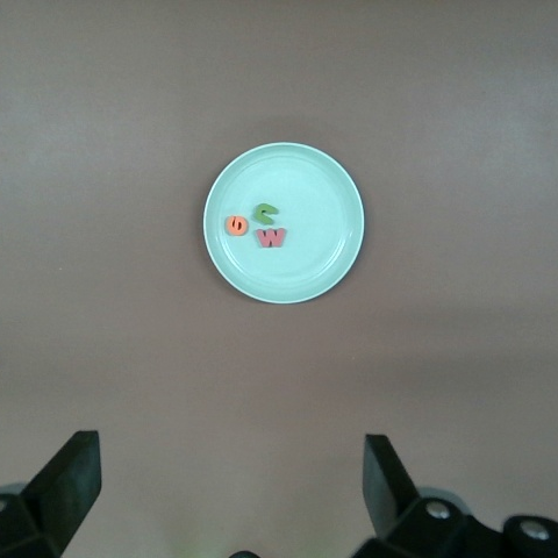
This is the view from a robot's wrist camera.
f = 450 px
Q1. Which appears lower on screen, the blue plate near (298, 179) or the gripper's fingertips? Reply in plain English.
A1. The gripper's fingertips are lower in the image.

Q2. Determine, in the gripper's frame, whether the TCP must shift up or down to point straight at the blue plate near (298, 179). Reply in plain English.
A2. For pointing at the blue plate near (298, 179), the required vertical shift in the gripper frame is up.

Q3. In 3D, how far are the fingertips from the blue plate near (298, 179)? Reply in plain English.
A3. The straight-line distance between the gripper tips and the blue plate near (298, 179) is 44.8 cm.

